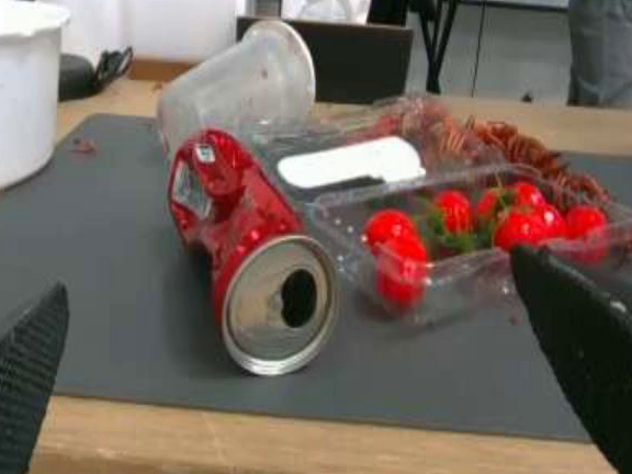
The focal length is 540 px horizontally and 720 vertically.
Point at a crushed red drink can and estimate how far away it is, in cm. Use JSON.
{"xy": [275, 296], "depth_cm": 23.2}
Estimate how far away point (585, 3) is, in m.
1.786
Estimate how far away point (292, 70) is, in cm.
49.4
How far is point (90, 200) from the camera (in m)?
0.397
